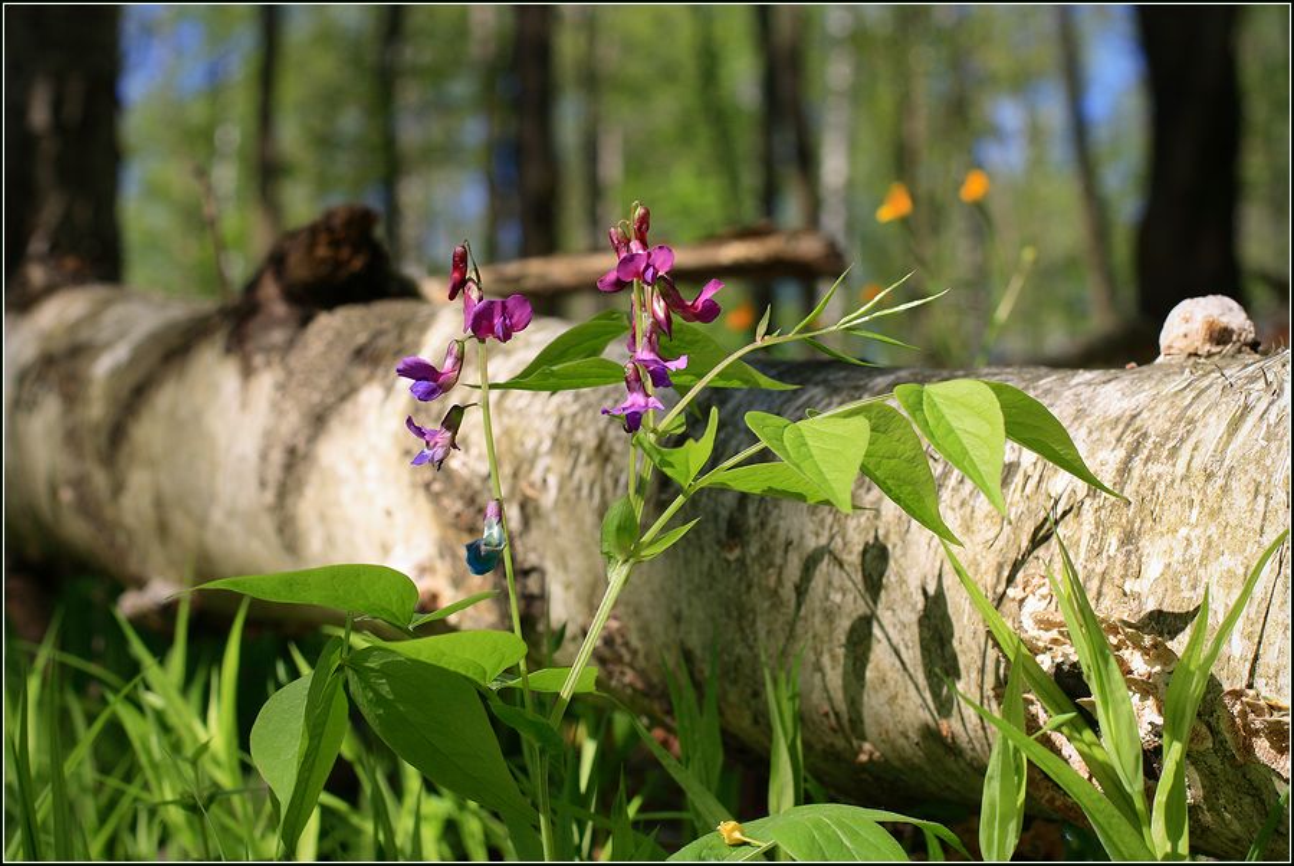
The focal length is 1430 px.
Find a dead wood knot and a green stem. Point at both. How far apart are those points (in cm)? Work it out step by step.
Dead wood knot: at (317, 276), depth ≈ 91.4 cm
Green stem: at (515, 607), depth ≈ 49.9 cm
Offset in the image plane ≈ 23.0 cm
Depth offset = 91.4 − 49.9 = 41.5 cm
Total distance = √(offset in the image plane² + depth offset²) = √(23.0² + 41.5²) = 47.4 cm
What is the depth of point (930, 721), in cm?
58.6
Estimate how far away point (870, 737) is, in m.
0.617
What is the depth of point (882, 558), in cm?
58.7
